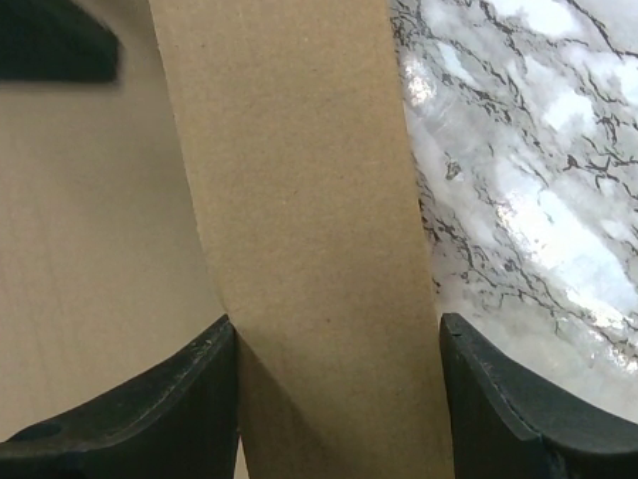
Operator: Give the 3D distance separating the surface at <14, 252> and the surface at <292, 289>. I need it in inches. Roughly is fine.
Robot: 6 in
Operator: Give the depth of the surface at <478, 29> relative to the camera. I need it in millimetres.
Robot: 197 mm
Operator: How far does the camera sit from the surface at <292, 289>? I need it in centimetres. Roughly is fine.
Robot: 13 cm
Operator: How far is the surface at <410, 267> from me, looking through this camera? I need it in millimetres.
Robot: 124 mm
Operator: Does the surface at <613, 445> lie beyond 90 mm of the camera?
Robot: No
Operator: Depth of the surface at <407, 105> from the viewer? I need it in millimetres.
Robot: 205 mm
